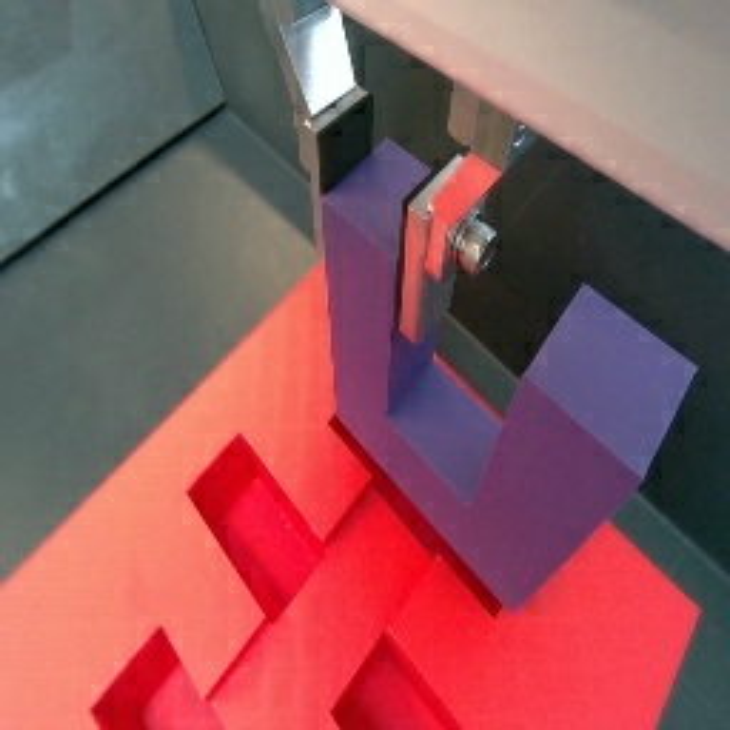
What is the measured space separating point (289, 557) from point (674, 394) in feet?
0.651

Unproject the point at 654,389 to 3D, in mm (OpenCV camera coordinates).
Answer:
(71, 4, 106)

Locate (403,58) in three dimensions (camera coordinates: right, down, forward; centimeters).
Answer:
(2.9, -14.1, 27.1)

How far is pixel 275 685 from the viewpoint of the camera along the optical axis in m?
0.190

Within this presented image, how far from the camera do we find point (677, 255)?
0.208 metres

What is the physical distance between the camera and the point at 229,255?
351 mm

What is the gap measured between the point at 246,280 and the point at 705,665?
33.2 centimetres

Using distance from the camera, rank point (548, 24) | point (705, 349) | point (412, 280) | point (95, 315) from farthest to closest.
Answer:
point (95, 315)
point (705, 349)
point (412, 280)
point (548, 24)

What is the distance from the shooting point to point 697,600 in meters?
0.242

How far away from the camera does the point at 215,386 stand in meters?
0.241

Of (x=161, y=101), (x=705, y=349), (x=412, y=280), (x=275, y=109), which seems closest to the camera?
(x=412, y=280)

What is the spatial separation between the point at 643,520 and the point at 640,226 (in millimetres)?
131

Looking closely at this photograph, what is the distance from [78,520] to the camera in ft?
0.693

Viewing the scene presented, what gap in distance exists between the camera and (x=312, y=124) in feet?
0.418

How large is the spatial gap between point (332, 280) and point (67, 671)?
16.6 cm

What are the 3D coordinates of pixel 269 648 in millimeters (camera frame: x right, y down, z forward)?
(-39, 94, 196)

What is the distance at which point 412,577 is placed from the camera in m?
0.208

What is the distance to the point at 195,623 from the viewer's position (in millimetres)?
192

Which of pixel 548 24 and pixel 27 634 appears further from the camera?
pixel 27 634

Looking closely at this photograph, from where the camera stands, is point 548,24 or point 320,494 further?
point 320,494

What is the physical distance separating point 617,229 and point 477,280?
0.090 metres

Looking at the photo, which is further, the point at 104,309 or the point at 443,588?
the point at 104,309

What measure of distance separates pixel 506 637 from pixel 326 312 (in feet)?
0.507
